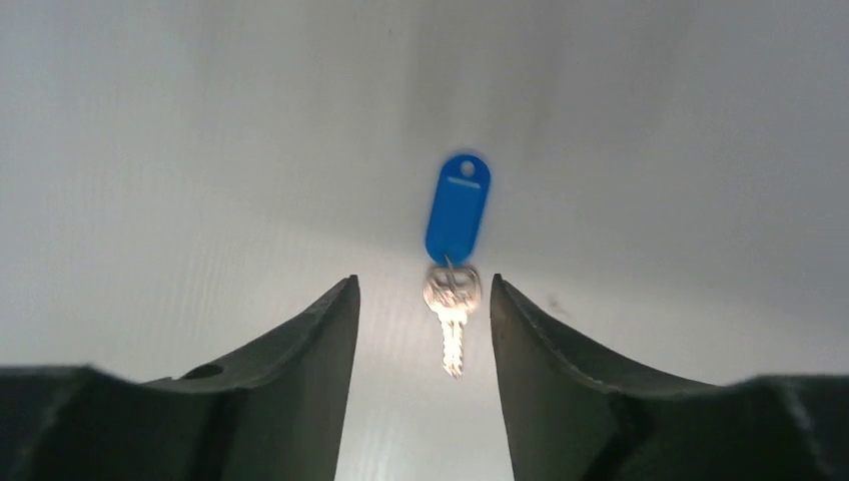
real length of the blue key? Reply in plain English.

That's around 1.9 inches.

What gripper opening do I need for the blue key? Reply in plain English.

Around 0.9 inches across.

The blue key is how far from the camera? Reply in plain English.

Roughly 7.3 inches from the viewpoint.

